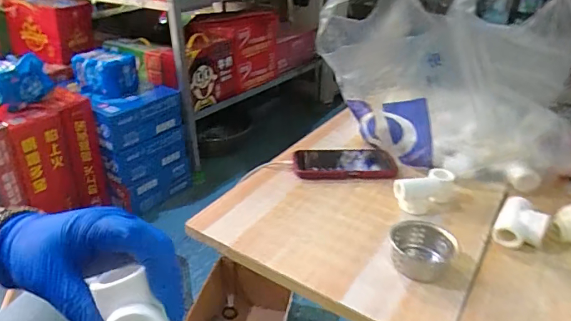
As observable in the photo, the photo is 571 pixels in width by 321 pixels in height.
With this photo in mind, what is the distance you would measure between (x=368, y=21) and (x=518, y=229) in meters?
0.462

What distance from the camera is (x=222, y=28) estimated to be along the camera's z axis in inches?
63.07

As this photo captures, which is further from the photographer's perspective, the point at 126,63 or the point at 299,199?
the point at 126,63

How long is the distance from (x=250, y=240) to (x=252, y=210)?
0.065 meters

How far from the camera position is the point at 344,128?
0.853m

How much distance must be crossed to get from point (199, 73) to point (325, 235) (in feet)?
3.321

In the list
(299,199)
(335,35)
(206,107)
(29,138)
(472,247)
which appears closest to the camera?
(472,247)

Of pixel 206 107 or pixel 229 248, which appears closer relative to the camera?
pixel 229 248

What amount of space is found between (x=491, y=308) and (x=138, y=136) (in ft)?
3.571

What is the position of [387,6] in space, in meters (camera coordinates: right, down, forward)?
(0.198, -0.300, 0.856)

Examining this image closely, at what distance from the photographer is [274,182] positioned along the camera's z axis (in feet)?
2.264

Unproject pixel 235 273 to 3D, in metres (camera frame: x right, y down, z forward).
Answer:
(-0.122, 0.273, 1.034)

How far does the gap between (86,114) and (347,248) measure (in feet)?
3.185

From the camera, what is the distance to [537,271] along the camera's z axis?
1.809ft

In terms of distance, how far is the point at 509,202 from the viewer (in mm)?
612

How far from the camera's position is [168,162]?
146.6cm

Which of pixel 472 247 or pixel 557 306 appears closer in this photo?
pixel 557 306

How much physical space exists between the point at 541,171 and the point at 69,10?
1686 millimetres

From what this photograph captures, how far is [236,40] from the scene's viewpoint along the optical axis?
5.263 feet

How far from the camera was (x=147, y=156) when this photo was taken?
4.528 feet

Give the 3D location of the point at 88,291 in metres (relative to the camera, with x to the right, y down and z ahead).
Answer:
(-0.113, 0.075, 0.238)

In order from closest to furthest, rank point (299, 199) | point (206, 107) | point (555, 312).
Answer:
point (555, 312), point (299, 199), point (206, 107)

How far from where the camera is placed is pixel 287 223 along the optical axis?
0.605 metres
